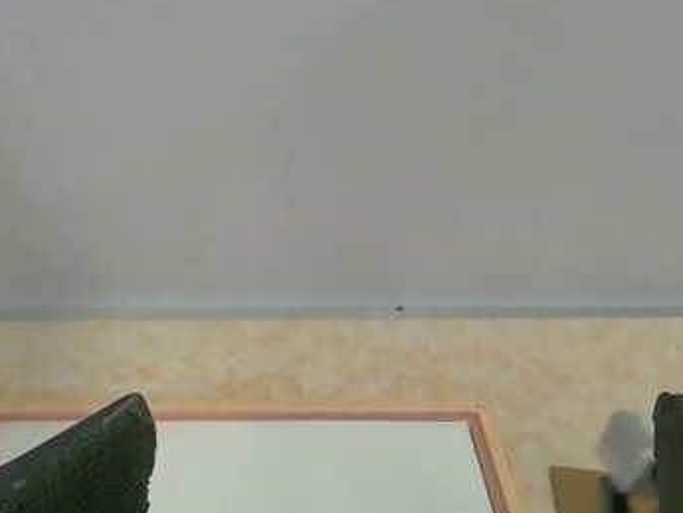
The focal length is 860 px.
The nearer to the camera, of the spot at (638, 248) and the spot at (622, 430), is the spot at (622, 430).
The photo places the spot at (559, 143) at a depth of 78.4 centimeters.
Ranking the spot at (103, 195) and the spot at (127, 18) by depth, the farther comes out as the spot at (103, 195).
